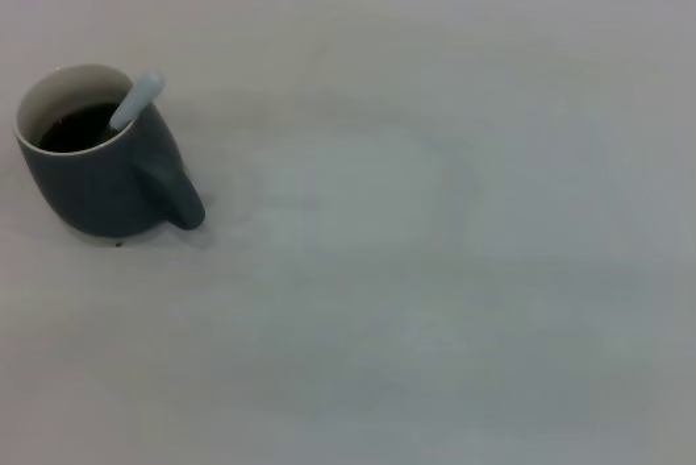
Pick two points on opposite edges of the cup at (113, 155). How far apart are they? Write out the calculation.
True span ~ 9.1 cm
Edges: (41, 192), (168, 128)
Apparent span = sqrt((168 - 41)**2 + (192 - 128)**2) = 142 px
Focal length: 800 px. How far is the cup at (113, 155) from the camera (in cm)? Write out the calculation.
Depth = focal length * true span / apparent span = 800 * 9.1 / 142 = 51.3 cm
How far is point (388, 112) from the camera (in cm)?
62.9
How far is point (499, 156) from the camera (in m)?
0.61
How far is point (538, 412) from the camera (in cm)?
50.9
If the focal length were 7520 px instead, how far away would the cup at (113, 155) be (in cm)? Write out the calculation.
Depth = focal length * true span / apparent span = 7520 * 9.1 / 142 = 481.9 cm
